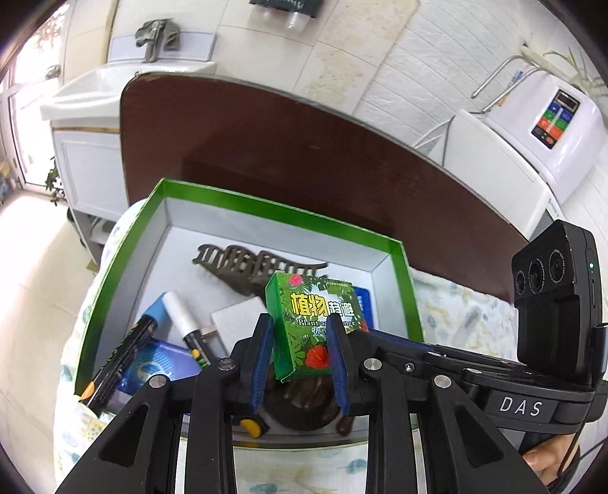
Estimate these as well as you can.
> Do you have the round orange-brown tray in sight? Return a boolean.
false
> How far is pixel 212,289 to pixel 287,189, in centimeters? Reply in plain English.
Roughly 12.1 cm in a straight line.
> Where in the image can you see any box? (Use None if it's out of view.)
319,304
> Where in the image can you see the tray? (Use None if it's out of view.)
266,206
